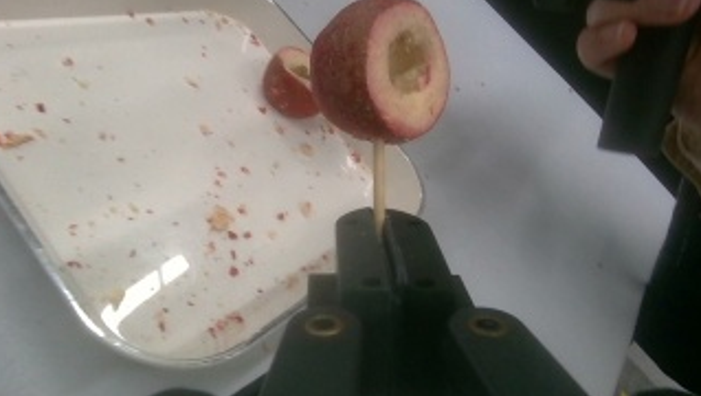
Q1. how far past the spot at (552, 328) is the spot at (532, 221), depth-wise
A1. 5.1 cm.

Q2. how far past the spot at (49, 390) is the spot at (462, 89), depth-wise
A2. 22.9 cm.

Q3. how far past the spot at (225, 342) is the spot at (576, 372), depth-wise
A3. 8.8 cm.

